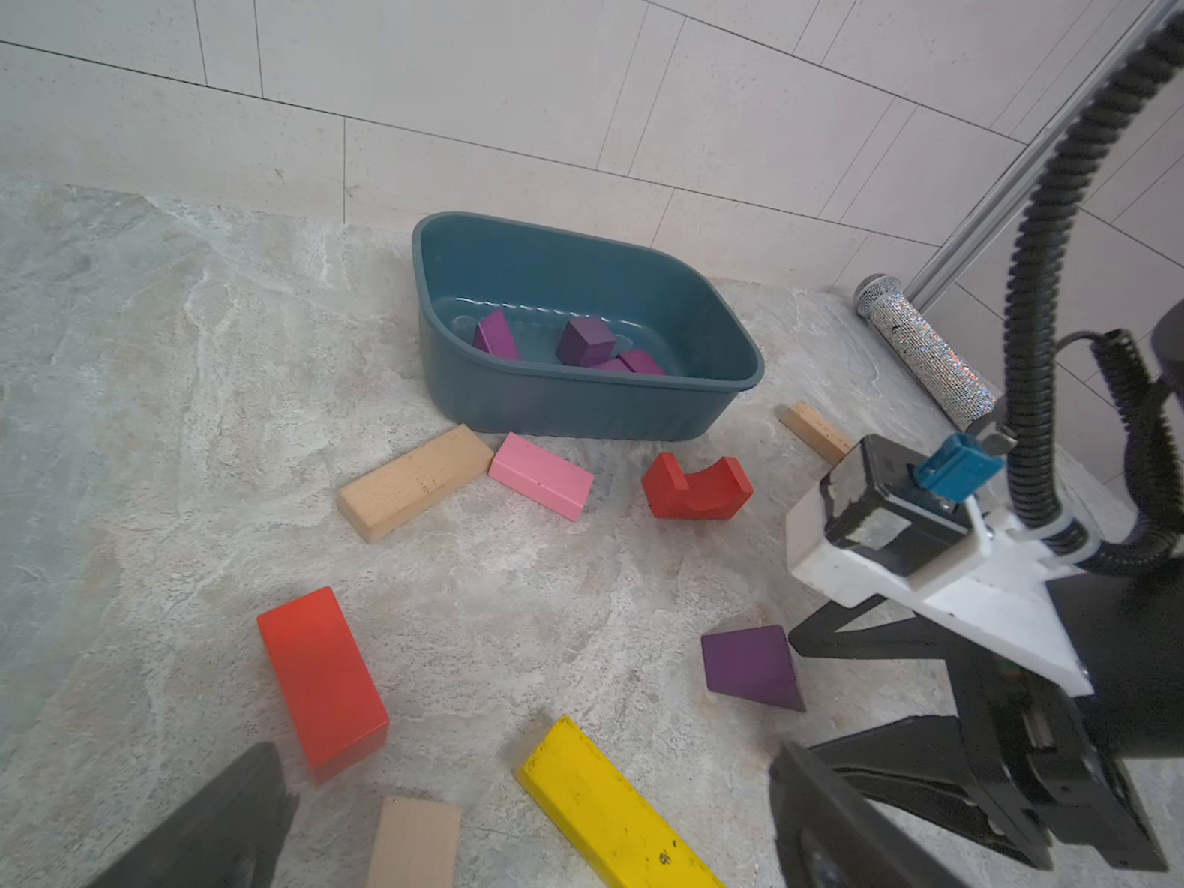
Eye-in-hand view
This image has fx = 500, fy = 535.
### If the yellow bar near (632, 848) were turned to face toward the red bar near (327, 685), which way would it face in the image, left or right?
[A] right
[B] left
[B] left

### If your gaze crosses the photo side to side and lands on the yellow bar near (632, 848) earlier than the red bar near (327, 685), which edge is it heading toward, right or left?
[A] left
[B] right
[A] left

